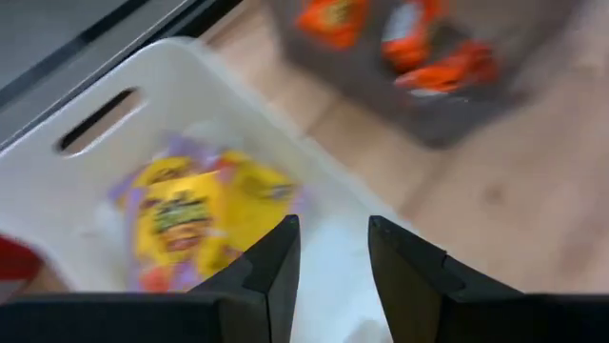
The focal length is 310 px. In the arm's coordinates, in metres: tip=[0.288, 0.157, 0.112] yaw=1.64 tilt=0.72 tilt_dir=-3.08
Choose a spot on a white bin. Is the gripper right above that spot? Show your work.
White bin: pixel (197, 103)
Where the gripper would land: (321, 260)
Error right in the image ≈ -0.089 m
Error up in the image ≈ 0.105 m
Image right, in the arm's axes = (cos(yaw), sin(yaw)) = (cos(1.64), sin(1.64)) = (-0.069, 0.998)
Image up, in the arm's axes = (-sin(yaw), cos(yaw)) = (-0.998, -0.069)
Move = error right × image right + error up × image up = -0.089 × (-0.069, 0.998) + 0.105 × (-0.998, -0.069) = (-0.099, -0.096) m
New position = tip + move = (0.288, 0.157) + (-0.099, -0.096) = (0.189, 0.061) m
Length of the move = √((-0.099)² + (-0.096)²) = 0.138 m
Lined up (within 0.02 m)? 0.138 ≥ 0.02, so no
